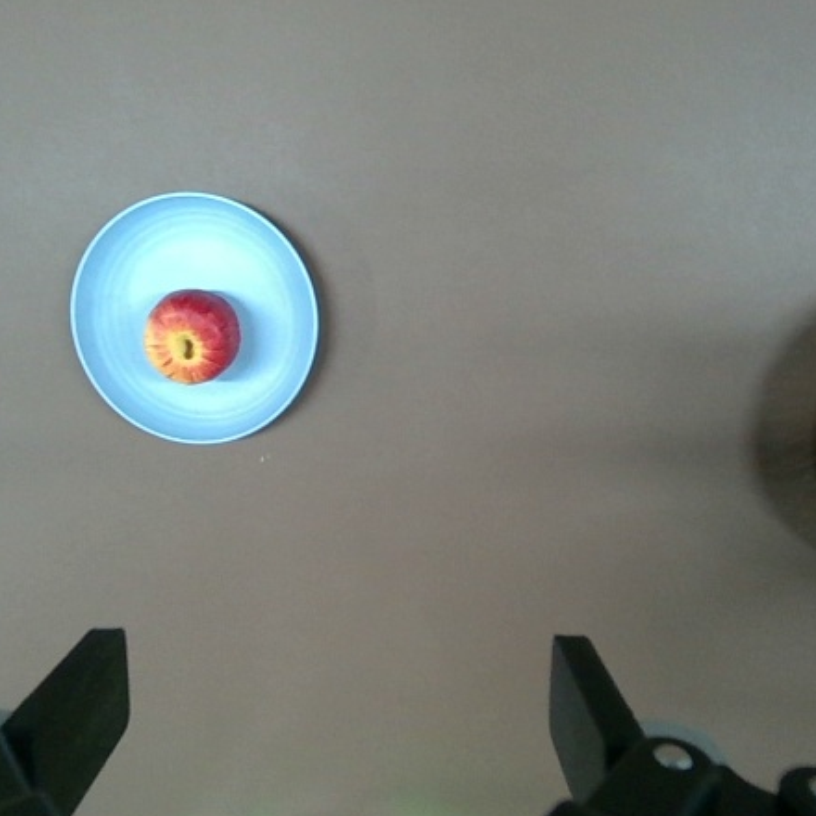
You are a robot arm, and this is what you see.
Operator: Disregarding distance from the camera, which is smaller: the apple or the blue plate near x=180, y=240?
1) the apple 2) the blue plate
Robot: 1)
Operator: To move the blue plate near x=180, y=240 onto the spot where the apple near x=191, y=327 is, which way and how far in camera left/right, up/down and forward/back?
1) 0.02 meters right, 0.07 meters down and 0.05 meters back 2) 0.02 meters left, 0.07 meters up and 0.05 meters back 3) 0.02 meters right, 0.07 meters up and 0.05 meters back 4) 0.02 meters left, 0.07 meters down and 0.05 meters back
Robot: 1)
